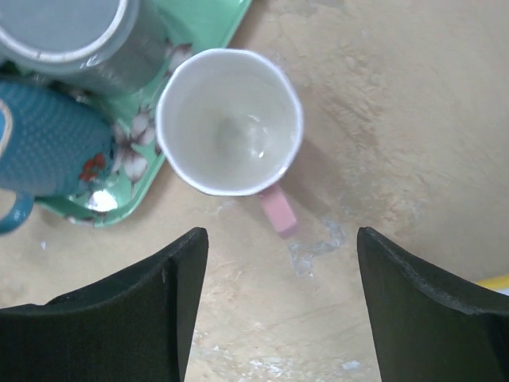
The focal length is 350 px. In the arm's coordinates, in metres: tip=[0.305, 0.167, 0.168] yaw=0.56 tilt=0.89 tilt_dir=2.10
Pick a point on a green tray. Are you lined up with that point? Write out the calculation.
Green tray: at (203, 21)
Where the gripper would land if lowered vertically: (279, 219)
Gap right in the image ~ -0.063 m
Gap up in the image ~ 0.165 m
Image right, in the arm's axes = (cos(yaw), sin(yaw)) = (cos(0.56), sin(0.56)) = (0.847, 0.531)
Image up, in the arm's axes = (-sin(yaw), cos(yaw)) = (-0.531, 0.847)
Move = gap right * image right + gap up * image up = -0.063 * (0.847, 0.531) + 0.165 * (-0.531, 0.847) = (-0.141, 0.106) m
Goal = tip + move = (0.305, 0.167) + (-0.141, 0.106) = (0.164, 0.273) m
Length of the move = sqrt((-0.141)**2 + 0.106**2) = 0.176 m
Lined up (within 0.02 m)? 0.176 >= 0.02, so no
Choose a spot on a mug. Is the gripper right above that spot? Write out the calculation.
Mug: at (29, 142)
Where the gripper would land if lowered vertically: (279, 219)
Gap right in the image ~ -0.149 m
Gap up in the image ~ 0.048 m
Image right, in the arm's axes = (cos(yaw), sin(yaw)) = (cos(0.56), sin(0.56)) = (0.847, 0.531)
Image up, in the arm's axes = (-sin(yaw), cos(yaw)) = (-0.531, 0.847)
Move = gap right * image right + gap up * image up = -0.149 * (0.847, 0.531) + 0.048 * (-0.531, 0.847) = (-0.152, -0.038) m
Goal = tip + move = (0.305, 0.167) + (-0.152, -0.038) = (0.153, 0.129) m
Length of the move = sqrt((-0.152)**2 + (-0.038)**2) = 0.157 m
Lined up (within 0.02 m)? 0.157 >= 0.02, so no
